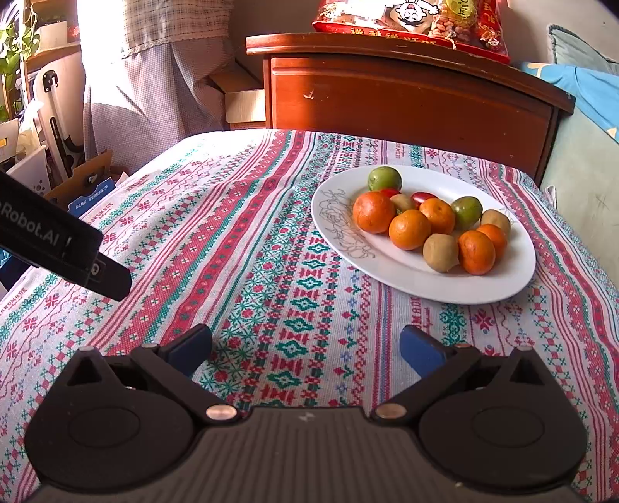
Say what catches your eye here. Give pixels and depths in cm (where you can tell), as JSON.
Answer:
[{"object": "cushioned seat", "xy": [580, 185]}, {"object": "wooden cabinet", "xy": [406, 101], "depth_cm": 34.0}, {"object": "red snack bag", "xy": [414, 23], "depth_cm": 38.5}, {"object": "patterned tablecloth", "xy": [270, 252], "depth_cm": 21.3}, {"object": "white plate", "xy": [483, 286], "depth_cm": 16.8}]

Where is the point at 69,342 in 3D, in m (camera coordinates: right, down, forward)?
(-0.154, 0.054, 0.136)

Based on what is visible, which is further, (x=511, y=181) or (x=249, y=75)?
(x=249, y=75)

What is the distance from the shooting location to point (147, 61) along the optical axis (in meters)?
0.413

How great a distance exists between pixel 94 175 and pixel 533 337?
29.15 inches

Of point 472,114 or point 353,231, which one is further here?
point 472,114

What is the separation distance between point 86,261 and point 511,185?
1.480 ft

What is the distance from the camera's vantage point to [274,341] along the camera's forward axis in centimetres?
15.1

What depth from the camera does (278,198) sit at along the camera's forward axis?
10.53 inches

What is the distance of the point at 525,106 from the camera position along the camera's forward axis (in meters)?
0.275

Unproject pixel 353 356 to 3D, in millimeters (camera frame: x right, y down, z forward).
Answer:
(25, 51, 145)

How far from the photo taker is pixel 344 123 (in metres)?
0.388

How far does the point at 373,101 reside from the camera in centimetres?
35.4

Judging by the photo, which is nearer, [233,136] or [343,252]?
[343,252]

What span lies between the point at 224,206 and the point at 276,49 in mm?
257

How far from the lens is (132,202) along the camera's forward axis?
27.4cm

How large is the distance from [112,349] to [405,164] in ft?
1.185

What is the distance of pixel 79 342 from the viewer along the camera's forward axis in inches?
5.44
